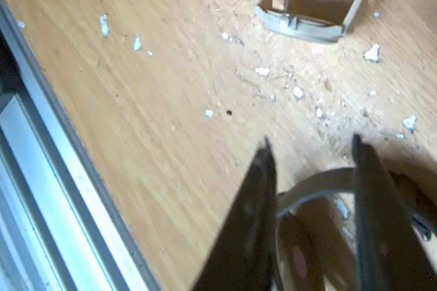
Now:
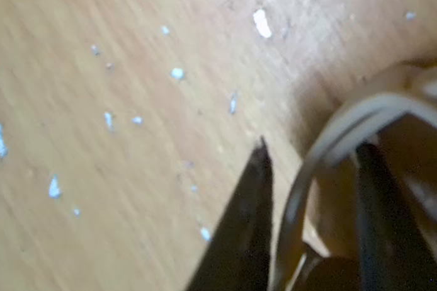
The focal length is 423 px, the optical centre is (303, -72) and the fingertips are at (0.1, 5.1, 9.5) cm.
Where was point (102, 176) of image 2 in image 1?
[166, 23]
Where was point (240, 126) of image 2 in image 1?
out of view
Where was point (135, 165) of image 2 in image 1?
[184, 8]
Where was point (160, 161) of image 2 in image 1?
[198, 0]
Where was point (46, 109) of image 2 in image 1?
out of view
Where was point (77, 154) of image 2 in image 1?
[151, 15]
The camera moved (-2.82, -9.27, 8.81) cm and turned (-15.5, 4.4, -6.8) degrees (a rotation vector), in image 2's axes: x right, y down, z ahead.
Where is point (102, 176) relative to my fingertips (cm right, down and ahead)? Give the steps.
Same point in image 1: (166, 23)
Lens distortion: small
Corrected for the turn = (166, 23) rotated by (15.5, -4.4, 6.8) degrees = (128, -111)
Parallax in y = -111 - 176 = -287 px
Pixels from centre = -111 - (-72) = -39 px
Depth = (focal length * move down - pixels from centre * move ahead) / parallax = (423 * (-9.27) - (-39) * 8.81) / (-287) = (-3921.21 - (-343.59)) / (-287) = -3577.62 / (-287) = 12.5 cm
Right of the camera ≈ -6.0 cm
Down from the camera ≈ 6.8 cm
Offset = (right, down, depth) - fingertips = (-6.0, 6.8, 12.5) - (0.1, 5.1, 9.5) = (-6.1, 1.7, 3.0) cm
Between the fingers? no
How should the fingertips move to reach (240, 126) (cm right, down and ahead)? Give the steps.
Same point in image 1: out of view, so can't triangulate
Depth ≈ 11.1 cm
Right of the camera ≈ -1.7 cm
Down from the camera ≈ 4.8 cm
Offset = (right, down, depth) - fingertips = (-1.7, 4.8, 11.1) - (0.1, 5.1, 9.5) = (-1.8, -0.3, 1.6) cm
Between the fingers? no
